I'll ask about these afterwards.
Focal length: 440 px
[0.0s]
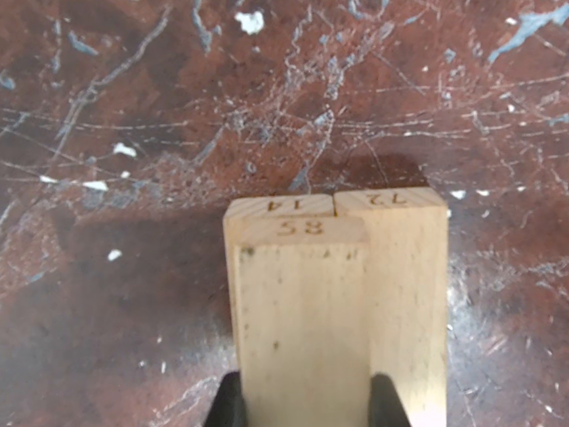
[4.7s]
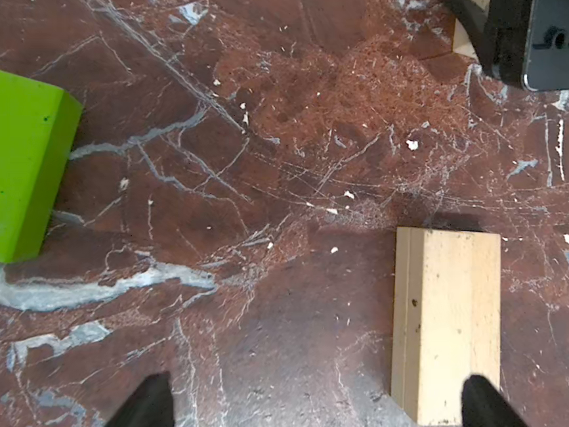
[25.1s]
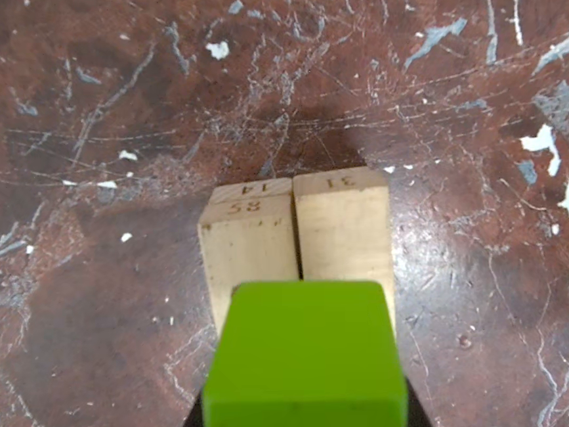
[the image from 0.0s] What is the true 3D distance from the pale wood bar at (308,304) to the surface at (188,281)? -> Roughly 4.6 centimetres.
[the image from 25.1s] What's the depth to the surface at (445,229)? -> Roughly 15.0 centimetres.
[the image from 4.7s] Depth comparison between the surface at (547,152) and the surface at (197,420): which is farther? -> The surface at (547,152).
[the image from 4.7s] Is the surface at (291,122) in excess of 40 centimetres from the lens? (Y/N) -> N.
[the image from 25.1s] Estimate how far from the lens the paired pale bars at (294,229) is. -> Roughly 12.1 centimetres.
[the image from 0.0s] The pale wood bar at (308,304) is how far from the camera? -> Roughly 8.4 centimetres.
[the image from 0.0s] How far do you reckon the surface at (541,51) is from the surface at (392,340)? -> Roughly 7.3 centimetres.
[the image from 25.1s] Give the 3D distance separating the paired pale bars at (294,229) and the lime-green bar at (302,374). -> Roughly 5.3 centimetres.
